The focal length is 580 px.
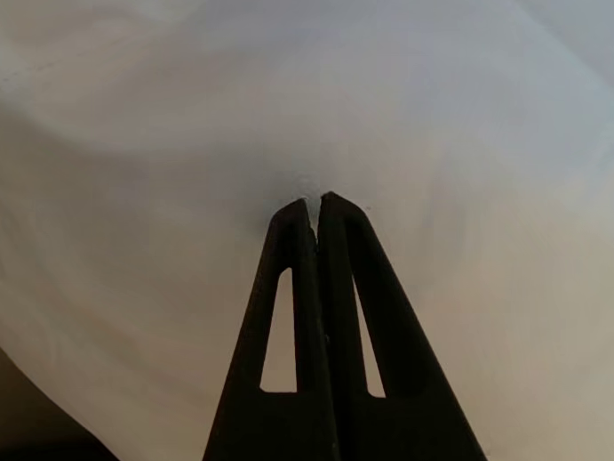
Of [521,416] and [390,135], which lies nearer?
[390,135]

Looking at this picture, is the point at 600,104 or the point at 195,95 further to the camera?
the point at 600,104

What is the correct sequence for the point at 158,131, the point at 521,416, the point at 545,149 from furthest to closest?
the point at 521,416
the point at 545,149
the point at 158,131

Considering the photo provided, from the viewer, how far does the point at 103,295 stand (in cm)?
15.9

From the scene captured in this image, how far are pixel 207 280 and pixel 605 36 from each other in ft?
0.425

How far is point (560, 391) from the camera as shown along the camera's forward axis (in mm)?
190

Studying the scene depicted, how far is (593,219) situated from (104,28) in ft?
0.475

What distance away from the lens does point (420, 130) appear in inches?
6.27

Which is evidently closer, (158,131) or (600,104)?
(158,131)

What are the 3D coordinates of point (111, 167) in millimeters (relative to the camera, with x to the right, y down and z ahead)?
(-50, -16, 145)

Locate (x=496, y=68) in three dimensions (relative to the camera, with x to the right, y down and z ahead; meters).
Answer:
(0.051, -0.044, 0.162)

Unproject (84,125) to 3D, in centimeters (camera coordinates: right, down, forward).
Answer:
(-5.5, -2.6, 14.2)

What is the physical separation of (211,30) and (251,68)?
0.014m

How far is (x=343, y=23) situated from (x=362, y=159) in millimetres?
35

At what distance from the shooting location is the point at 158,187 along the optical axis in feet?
0.488

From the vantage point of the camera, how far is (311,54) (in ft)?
0.495

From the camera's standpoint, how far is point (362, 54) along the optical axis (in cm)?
15.4

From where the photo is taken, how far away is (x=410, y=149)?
16.0cm

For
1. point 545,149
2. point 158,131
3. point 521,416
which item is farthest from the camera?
point 521,416

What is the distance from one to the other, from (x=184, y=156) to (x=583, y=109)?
112 millimetres

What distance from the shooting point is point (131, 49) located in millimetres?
147

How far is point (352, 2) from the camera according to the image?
0.498ft

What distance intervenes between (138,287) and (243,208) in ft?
0.122
